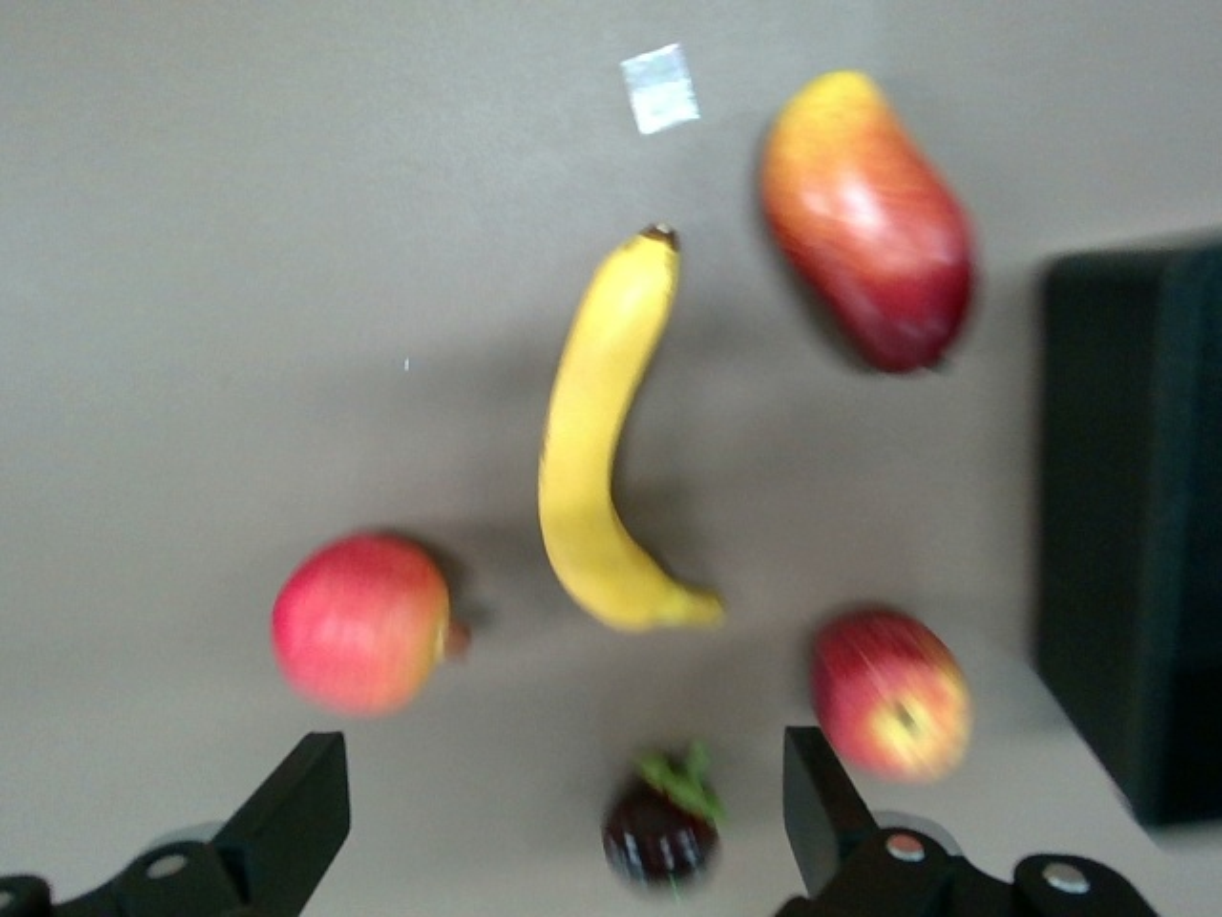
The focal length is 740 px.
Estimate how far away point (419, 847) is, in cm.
43.3
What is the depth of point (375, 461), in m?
0.356
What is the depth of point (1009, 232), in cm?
32.2
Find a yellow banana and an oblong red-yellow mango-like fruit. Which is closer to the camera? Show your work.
Yellow banana: at (608, 574), depth ≈ 33.9 cm
Oblong red-yellow mango-like fruit: at (867, 220), depth ≈ 27.0 cm
Comparison: 27.0 < 33.9
Closer: oblong red-yellow mango-like fruit
